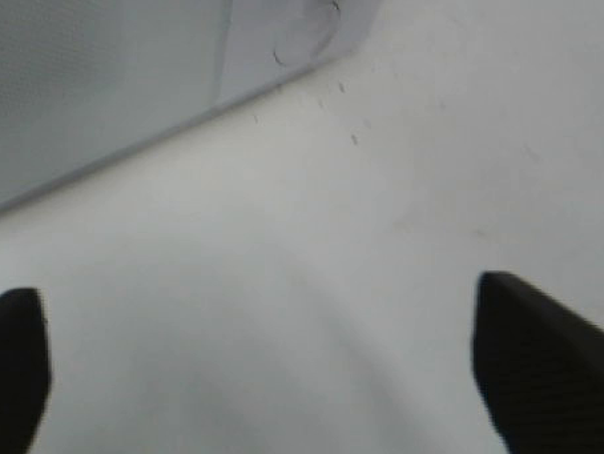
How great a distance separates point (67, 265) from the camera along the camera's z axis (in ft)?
0.90

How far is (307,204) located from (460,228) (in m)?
0.07

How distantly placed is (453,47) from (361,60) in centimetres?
5.6

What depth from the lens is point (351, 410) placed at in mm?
264

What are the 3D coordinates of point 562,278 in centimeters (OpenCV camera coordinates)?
(11.8, 2.3, 31.1)

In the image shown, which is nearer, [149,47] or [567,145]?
[149,47]

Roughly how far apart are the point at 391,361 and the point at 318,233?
0.06m

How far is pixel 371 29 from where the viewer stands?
372 mm

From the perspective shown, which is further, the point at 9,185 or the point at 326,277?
the point at 326,277

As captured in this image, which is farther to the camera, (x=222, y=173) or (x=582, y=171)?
(x=582, y=171)

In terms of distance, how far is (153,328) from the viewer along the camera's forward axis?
26.7 centimetres

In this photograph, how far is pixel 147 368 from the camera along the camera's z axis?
0.26m

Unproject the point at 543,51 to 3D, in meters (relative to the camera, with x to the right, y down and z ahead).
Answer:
(0.139, -0.102, 0.387)

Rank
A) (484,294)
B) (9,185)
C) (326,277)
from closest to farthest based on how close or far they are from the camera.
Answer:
(484,294), (9,185), (326,277)

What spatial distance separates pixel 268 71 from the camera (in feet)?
0.98

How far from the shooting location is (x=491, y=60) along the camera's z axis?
37.6cm

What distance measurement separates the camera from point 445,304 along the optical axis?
0.29m

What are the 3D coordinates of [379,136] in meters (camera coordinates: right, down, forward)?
(0.040, -0.046, 0.335)

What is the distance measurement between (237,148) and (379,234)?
0.08 m

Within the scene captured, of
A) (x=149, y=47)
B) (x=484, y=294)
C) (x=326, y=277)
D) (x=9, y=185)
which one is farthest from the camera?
(x=326, y=277)

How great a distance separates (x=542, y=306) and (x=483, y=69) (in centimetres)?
28.9

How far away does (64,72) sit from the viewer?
0.738ft

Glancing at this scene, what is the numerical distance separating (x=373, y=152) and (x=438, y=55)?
0.266ft
